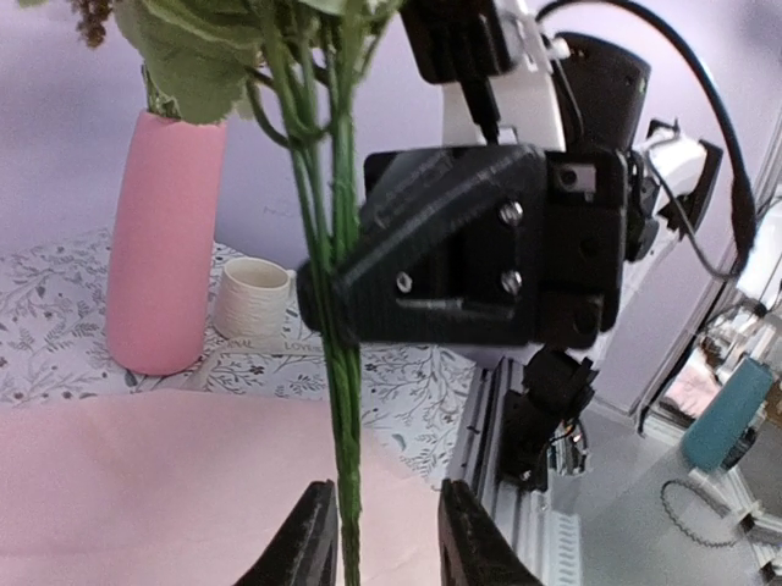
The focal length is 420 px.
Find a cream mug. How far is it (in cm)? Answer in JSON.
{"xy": [257, 289], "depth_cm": 49.0}
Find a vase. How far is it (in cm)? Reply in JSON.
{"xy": [166, 210], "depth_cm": 33.4}
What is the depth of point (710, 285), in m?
0.564
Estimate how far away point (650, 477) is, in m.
0.510
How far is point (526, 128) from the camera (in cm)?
14.5
